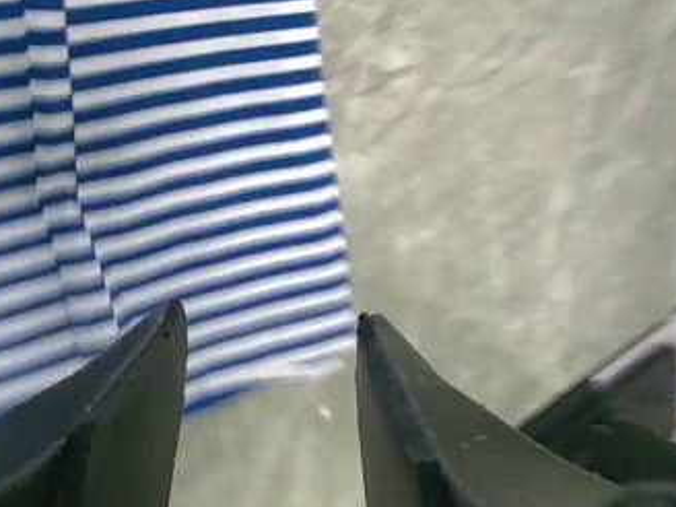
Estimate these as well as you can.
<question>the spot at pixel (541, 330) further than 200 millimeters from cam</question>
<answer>Yes.</answer>
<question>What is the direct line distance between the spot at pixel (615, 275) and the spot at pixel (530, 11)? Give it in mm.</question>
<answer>172 millimeters.</answer>
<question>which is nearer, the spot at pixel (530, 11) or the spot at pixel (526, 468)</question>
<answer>The spot at pixel (526, 468).</answer>
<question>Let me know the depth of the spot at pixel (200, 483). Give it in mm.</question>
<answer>308 millimeters.</answer>
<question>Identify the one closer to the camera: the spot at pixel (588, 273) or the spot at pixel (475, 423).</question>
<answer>The spot at pixel (475, 423).</answer>
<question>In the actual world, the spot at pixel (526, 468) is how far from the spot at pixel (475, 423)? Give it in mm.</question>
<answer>14 millimeters.</answer>
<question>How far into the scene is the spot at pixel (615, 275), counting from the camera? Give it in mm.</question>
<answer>468 millimeters.</answer>
